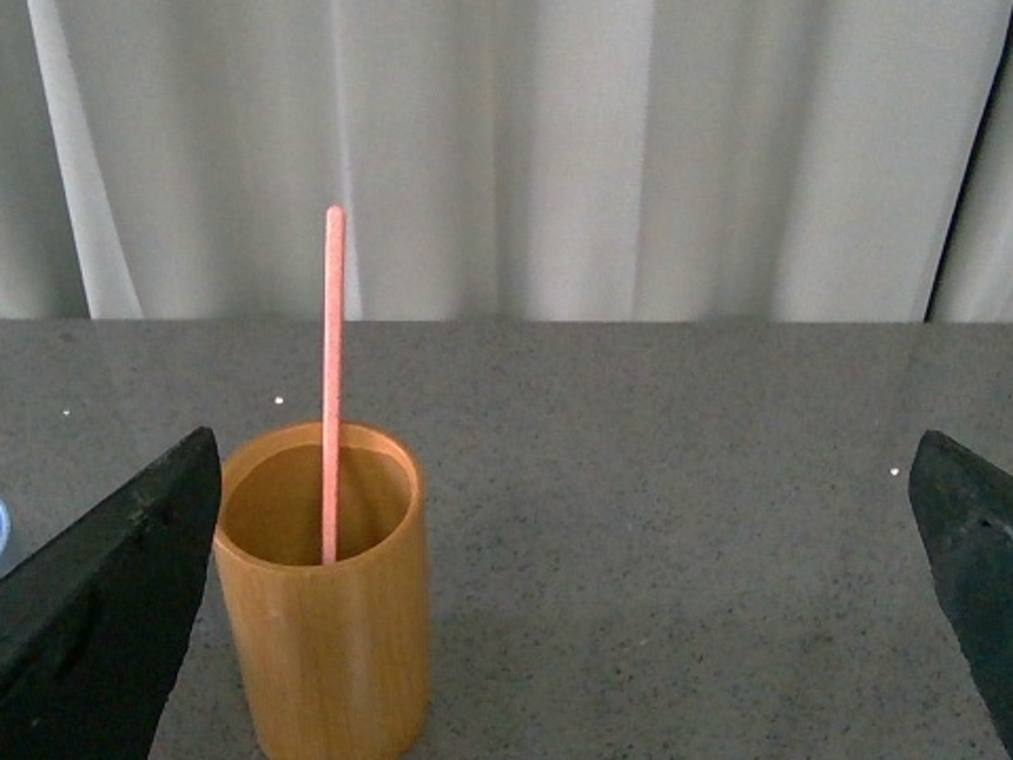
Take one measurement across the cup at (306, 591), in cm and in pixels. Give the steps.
Actual size: about 7.6 cm
Opposite edges: (223, 594), (426, 589)
Size in the image = sqrt((426 - 223)^2 + (594 - 589)^2) = 203 px
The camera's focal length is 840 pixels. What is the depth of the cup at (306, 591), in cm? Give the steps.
Depth = focal length * actual size / size in the image = 840 * 7.6 / 203 = 31.4 cm
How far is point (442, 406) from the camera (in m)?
0.57
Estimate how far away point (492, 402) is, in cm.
57.3
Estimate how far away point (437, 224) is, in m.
0.62
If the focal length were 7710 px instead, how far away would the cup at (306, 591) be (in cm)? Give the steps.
Depth = focal length * actual size / size in the image = 7710 * 7.6 / 203 = 288.7 cm
